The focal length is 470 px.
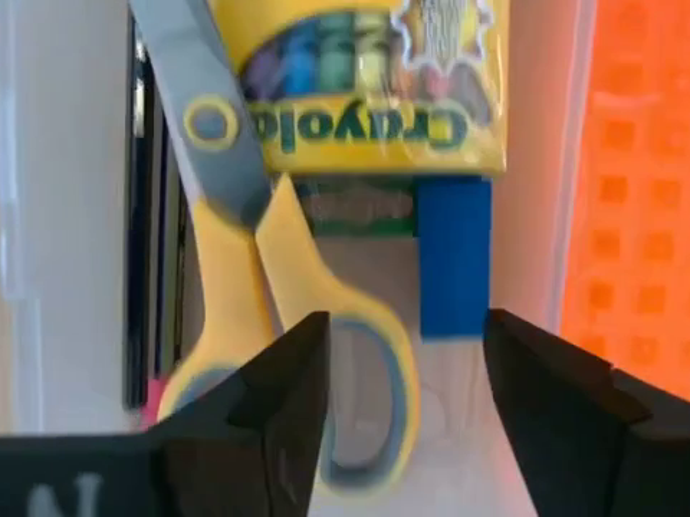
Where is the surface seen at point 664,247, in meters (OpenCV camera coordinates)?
(0.101, -0.003, 0.142)

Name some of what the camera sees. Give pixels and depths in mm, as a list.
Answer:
- green-yellow crayon box (367, 71): 101 mm
- yellow-handled scissors (259, 244): 107 mm

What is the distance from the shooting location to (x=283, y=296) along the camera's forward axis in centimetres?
10.8

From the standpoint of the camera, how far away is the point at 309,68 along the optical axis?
0.334ft

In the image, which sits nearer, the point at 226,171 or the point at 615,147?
the point at 226,171

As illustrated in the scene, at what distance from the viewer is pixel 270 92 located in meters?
0.103

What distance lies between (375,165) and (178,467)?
7.8 cm

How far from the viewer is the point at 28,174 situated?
0.480ft

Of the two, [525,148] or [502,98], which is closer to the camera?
[502,98]

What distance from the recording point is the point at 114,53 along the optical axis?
0.141 meters

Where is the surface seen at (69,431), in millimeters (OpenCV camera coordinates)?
(-91, 58, 157)

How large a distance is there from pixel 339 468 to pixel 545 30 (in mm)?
144

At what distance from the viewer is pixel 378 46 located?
10.1 cm

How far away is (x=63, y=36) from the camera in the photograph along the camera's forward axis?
14.1cm

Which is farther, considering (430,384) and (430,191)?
(430,384)

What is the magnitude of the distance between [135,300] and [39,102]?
0.219 ft

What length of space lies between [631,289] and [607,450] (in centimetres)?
10.2

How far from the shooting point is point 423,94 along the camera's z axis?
0.102 metres
